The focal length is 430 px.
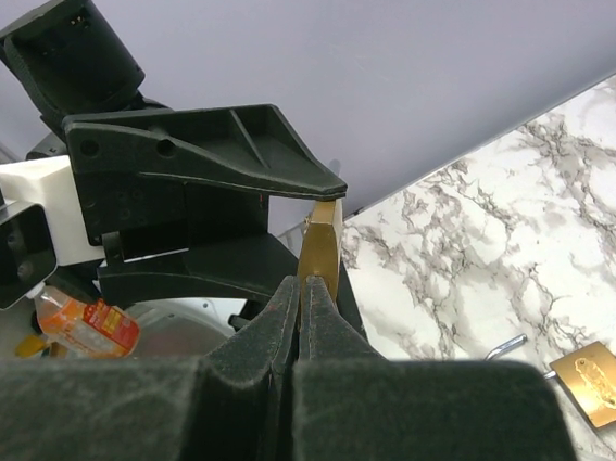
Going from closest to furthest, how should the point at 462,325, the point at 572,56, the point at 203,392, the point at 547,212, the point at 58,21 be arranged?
1. the point at 203,392
2. the point at 58,21
3. the point at 462,325
4. the point at 547,212
5. the point at 572,56

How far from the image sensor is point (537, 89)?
26.82 inches

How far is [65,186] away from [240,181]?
9.5 cm

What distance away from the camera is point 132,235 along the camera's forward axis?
0.238 metres

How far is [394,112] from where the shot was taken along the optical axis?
2.198 ft

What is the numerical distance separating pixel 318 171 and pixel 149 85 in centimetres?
49.4

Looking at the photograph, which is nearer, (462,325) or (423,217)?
(462,325)

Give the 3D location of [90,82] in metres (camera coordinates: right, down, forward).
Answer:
(-0.125, -0.085, 0.248)

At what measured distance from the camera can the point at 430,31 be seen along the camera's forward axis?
60.6 centimetres

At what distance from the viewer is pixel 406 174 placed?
73.9 cm

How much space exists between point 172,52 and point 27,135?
0.243 meters

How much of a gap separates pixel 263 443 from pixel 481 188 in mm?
620

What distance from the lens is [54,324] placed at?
69.0 centimetres

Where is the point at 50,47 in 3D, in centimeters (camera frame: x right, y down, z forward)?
(-13.9, -9.9, 23.2)

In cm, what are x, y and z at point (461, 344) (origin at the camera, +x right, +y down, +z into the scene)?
(17.1, 12.7, 46.9)

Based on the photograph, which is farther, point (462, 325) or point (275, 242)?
point (462, 325)

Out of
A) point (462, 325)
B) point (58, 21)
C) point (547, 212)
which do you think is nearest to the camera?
point (58, 21)

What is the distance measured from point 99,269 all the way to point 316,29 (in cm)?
48.0

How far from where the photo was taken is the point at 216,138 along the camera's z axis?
0.219 meters

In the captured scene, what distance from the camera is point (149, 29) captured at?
55.4 cm

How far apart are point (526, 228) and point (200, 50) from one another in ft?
1.599

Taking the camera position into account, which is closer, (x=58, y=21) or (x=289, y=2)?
(x=58, y=21)

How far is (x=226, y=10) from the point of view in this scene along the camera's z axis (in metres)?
0.553
